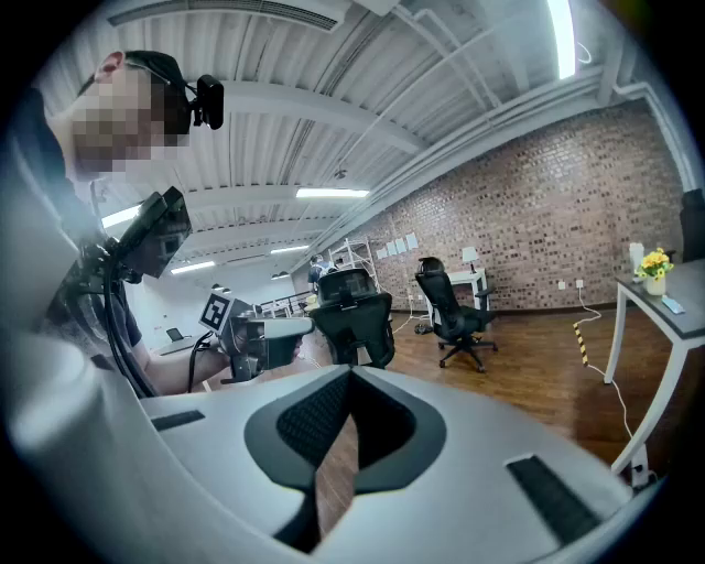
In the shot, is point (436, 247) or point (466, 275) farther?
point (436, 247)

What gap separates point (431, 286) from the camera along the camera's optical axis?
1371 millimetres

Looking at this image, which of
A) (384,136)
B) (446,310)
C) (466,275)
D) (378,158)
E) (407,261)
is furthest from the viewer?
(407,261)

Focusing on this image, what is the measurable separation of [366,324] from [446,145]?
2.50 meters

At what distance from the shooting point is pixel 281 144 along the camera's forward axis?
1603 millimetres

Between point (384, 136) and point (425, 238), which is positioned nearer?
point (384, 136)

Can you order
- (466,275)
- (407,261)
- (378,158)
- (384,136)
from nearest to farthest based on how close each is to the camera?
(384,136), (466,275), (378,158), (407,261)

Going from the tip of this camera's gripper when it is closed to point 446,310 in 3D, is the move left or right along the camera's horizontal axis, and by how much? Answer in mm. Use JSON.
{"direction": "right", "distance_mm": 844}

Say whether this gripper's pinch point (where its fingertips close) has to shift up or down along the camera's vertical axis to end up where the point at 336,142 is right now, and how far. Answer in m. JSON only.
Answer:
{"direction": "up", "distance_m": 1.911}

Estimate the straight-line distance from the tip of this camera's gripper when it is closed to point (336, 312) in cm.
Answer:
81.3

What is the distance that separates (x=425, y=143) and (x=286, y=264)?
14.631ft

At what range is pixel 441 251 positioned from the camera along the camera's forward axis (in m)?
2.55

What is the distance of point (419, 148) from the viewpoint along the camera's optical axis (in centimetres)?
184.8

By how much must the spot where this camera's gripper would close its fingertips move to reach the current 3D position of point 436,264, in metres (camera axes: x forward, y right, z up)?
(1.201, 0.728, 0.191)

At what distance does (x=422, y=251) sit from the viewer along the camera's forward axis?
9.350ft

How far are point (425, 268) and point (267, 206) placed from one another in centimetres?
315.1

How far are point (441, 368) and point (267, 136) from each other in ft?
10.35

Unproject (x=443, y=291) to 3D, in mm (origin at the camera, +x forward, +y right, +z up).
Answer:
(1269, 761, -85)

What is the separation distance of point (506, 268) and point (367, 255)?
115.10 inches

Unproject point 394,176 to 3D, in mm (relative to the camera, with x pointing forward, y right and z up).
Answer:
(2351, 693, 1675)

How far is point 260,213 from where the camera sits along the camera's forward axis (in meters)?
3.10

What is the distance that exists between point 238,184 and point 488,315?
354.6cm

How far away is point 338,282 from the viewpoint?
0.90 m

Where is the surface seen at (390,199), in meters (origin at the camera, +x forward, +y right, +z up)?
(3.094, 0.783, 1.641)

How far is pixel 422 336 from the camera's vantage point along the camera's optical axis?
7.476ft

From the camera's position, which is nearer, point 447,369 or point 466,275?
point 447,369

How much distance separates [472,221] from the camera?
6.640 ft
